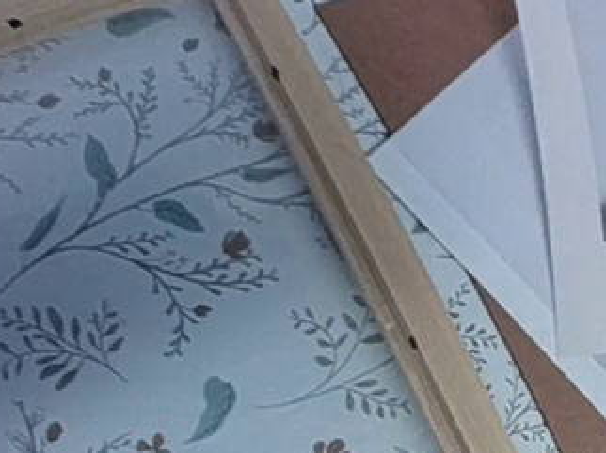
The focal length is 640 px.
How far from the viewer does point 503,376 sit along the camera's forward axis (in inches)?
10.34

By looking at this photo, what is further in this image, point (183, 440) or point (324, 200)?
point (324, 200)

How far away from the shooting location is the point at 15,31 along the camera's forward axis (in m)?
0.247

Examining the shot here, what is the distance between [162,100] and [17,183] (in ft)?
0.237

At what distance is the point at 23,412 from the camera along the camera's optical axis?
0.728 ft

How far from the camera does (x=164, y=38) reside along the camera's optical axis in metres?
0.282

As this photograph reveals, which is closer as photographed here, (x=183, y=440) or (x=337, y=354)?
(x=183, y=440)

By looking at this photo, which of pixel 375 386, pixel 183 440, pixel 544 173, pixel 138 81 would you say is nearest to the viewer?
pixel 183 440

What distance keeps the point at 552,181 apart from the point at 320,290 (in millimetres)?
129

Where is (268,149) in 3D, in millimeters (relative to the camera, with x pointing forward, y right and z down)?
(275, -15, -33)

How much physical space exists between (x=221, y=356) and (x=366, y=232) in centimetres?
7.4

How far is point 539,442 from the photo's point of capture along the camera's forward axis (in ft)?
0.840

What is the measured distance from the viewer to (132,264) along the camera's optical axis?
0.248 m

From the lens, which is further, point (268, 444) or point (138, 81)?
point (138, 81)

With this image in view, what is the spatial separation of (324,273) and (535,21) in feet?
0.608

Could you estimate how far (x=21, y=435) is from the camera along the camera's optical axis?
219 mm

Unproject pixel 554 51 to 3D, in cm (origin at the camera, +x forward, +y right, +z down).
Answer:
(31.7, 13.4, -9.3)

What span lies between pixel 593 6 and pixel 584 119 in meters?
0.088

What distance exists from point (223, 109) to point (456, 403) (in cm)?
15.6

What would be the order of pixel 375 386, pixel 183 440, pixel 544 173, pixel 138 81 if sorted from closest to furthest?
pixel 183 440, pixel 375 386, pixel 138 81, pixel 544 173

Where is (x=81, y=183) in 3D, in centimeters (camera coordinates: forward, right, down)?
(25.4, -9.1, -1.8)

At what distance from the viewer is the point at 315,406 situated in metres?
0.245

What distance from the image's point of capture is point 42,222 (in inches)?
9.68
